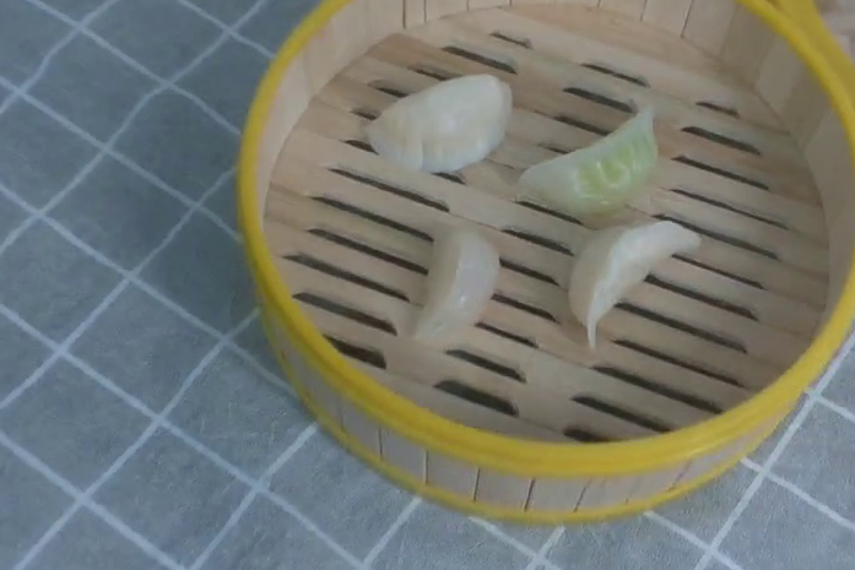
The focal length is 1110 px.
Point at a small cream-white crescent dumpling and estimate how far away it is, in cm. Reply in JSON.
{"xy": [439, 128], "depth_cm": 41.0}
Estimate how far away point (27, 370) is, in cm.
41.8
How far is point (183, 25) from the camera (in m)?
0.48
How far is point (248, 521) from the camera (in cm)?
39.6
